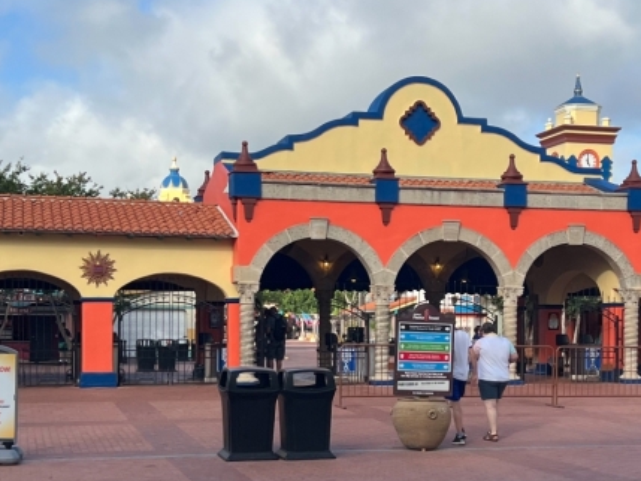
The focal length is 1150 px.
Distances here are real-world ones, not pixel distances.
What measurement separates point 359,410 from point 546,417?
3475mm

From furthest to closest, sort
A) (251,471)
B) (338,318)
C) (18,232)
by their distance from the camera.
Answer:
(338,318) > (18,232) > (251,471)

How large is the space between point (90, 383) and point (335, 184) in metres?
7.56

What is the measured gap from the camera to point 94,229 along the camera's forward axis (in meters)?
27.0

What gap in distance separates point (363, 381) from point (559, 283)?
8.75 metres

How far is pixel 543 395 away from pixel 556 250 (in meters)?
7.61

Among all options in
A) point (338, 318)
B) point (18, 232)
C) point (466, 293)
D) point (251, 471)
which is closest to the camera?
point (251, 471)

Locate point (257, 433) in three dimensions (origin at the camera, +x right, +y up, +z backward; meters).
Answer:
(-0.76, -2.35, -13.87)

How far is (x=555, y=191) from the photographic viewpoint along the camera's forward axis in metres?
29.8

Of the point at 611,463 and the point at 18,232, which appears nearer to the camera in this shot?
the point at 611,463

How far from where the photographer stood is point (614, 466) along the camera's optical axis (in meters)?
13.5

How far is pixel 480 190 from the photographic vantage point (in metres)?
29.2

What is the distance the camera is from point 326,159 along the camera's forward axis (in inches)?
1142

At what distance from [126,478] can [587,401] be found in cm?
1364

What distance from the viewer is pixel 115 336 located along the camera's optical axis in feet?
93.2

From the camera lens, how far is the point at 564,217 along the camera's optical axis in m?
30.0

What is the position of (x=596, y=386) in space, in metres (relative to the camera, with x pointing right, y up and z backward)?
(6.71, -3.54, -27.73)

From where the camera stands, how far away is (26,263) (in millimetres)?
26951

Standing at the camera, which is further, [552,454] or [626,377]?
[626,377]

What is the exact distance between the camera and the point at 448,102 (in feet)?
98.1

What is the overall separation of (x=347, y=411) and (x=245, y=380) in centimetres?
734

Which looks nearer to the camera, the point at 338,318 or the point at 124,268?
the point at 124,268

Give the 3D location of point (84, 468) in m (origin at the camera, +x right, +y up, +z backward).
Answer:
(-2.73, -2.63, -13.19)
